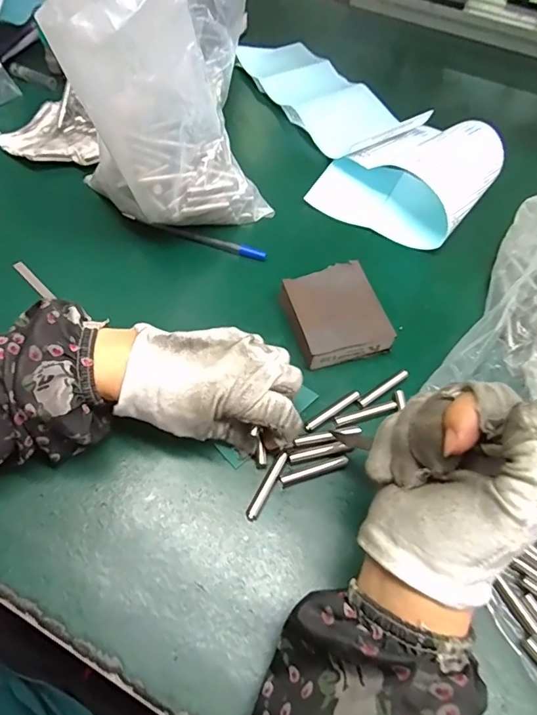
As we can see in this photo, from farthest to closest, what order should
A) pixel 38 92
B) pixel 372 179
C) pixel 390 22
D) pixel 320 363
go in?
pixel 390 22, pixel 38 92, pixel 372 179, pixel 320 363

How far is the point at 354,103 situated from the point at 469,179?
19.5 centimetres

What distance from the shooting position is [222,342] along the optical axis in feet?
1.034

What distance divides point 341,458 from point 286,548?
68 millimetres

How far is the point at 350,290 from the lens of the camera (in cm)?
37.4

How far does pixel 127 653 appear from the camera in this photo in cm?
25.7

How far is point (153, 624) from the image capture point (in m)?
0.265

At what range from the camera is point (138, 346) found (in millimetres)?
285

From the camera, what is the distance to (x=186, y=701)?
24.8 cm

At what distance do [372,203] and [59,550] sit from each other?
1.327 feet

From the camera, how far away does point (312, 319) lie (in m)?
0.358

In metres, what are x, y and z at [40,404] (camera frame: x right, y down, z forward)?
(-0.128, 0.026, 0.263)

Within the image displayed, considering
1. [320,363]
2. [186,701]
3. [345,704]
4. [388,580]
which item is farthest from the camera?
[320,363]

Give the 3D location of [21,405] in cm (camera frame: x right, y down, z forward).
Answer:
(-13.7, 2.6, 26.1)

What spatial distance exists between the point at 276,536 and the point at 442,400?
5.57 inches

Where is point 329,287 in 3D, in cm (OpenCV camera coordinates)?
(4.9, -5.6, 37.5)

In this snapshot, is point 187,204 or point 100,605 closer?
point 100,605

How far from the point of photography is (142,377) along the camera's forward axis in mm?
278

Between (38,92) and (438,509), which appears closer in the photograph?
(438,509)

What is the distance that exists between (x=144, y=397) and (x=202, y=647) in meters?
0.144

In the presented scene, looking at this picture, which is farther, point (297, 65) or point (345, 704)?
point (297, 65)

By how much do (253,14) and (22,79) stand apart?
383 millimetres

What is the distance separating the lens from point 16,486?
0.304m
